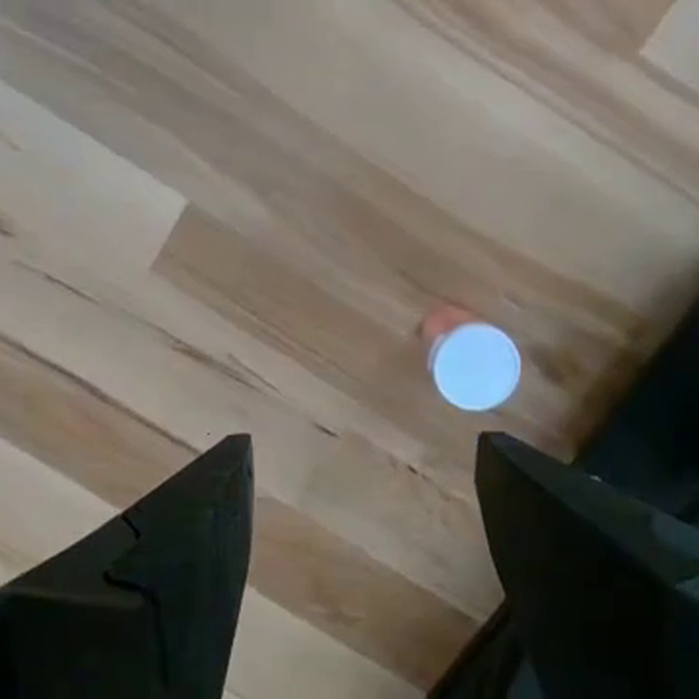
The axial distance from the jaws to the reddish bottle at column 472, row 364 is 8.3 cm.
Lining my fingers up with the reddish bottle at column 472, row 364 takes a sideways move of 3.7 cm to the right.
